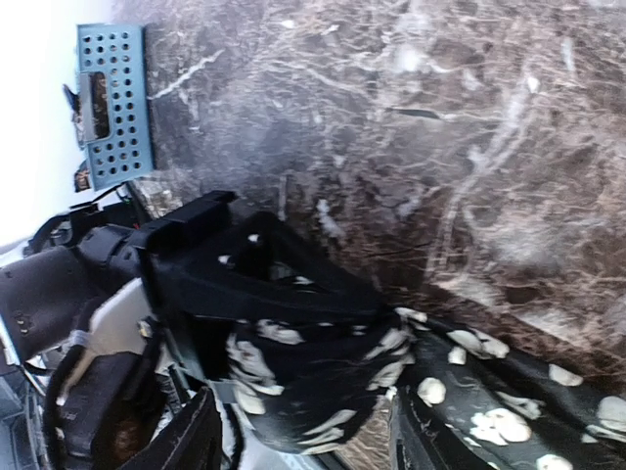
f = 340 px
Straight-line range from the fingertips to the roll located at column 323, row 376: 11 millimeters.
